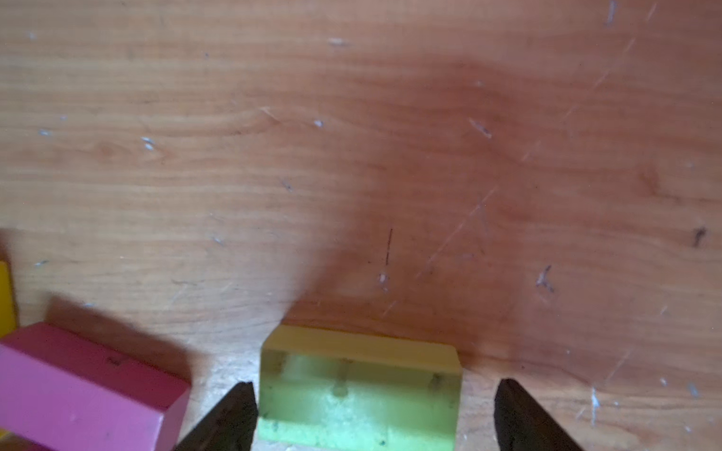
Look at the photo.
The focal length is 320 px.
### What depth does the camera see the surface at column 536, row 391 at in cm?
10.6

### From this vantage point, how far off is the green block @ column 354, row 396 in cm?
9.2

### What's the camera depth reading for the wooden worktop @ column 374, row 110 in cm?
10.1

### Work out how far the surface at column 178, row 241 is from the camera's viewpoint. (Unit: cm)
11.5

